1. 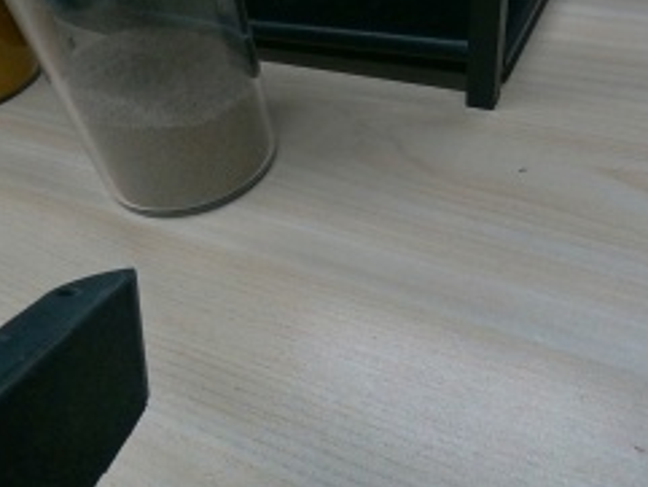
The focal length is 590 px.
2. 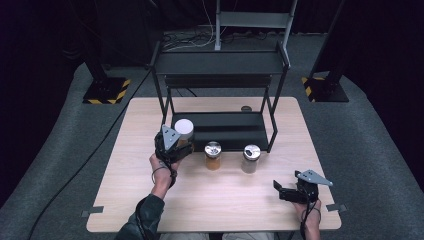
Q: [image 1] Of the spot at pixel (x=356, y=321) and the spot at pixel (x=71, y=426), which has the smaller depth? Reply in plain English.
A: The spot at pixel (x=71, y=426).
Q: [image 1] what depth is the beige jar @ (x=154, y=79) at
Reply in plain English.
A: Somewhere near 7.8in.
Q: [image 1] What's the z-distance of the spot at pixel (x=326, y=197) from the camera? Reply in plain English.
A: Depth: 9.1in.
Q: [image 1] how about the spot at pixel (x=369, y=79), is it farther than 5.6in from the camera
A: yes
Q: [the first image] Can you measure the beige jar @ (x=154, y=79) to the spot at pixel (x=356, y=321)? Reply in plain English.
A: ~4.1in
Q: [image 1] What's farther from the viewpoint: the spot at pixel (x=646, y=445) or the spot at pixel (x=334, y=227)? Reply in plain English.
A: The spot at pixel (x=334, y=227) is the more distant one.
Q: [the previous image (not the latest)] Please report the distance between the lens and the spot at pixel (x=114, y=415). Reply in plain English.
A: 3.3in, roughly.
